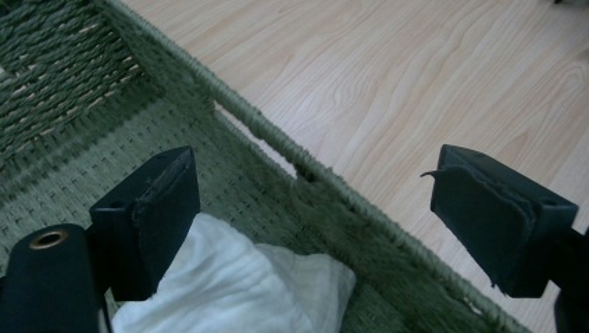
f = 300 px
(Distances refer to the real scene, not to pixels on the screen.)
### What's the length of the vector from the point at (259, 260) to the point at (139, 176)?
12.1 centimeters

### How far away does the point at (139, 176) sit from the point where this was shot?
7.9 centimeters

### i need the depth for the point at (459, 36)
34.6 centimeters

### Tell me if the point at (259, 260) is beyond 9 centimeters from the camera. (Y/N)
Y

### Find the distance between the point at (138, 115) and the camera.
29.8 centimeters

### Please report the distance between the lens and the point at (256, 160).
20.8 centimeters

